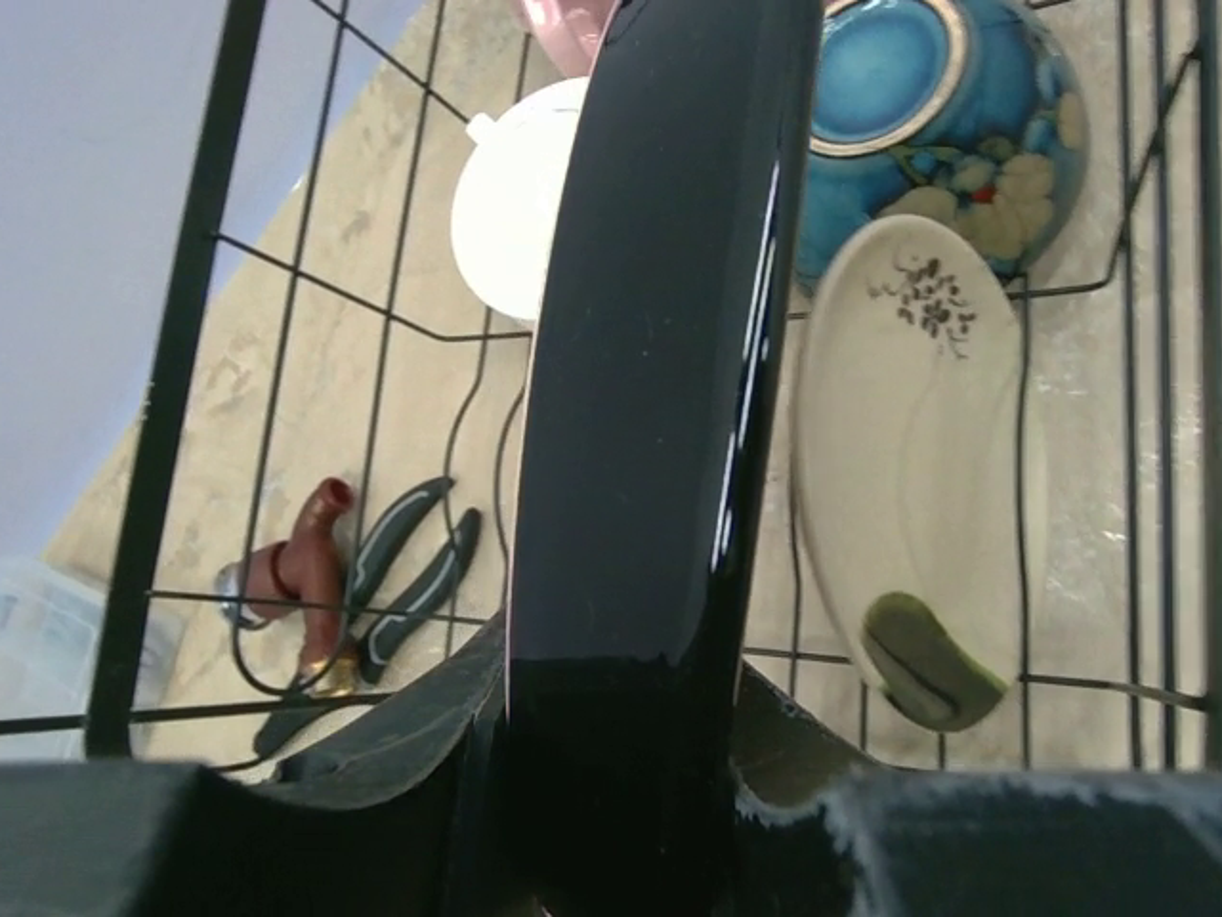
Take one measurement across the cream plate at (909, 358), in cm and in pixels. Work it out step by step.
Real size ≈ 14.4 cm
Edges: (906, 715), (910, 216)
Size in pixels = √((910 − 906)² + (715 − 216)²) = 499 px
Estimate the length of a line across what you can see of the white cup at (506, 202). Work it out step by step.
Real size ≈ 8.8 cm
Edges: (485, 302), (529, 96)
Size in pixels = √((529 − 485)² + (302 − 96)²) = 211 px
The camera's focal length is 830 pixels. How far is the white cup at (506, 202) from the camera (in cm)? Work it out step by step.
Depth = focal length × real size ÷ size in pixels = 830 × 8.8 ÷ 211 = 34.6 cm
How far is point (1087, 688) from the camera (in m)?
0.28
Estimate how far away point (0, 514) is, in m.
0.53
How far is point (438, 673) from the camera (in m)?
0.10
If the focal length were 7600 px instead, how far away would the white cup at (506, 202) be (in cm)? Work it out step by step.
Depth = focal length × real size ÷ size in pixels = 7600 × 8.8 ÷ 211 = 317.0 cm
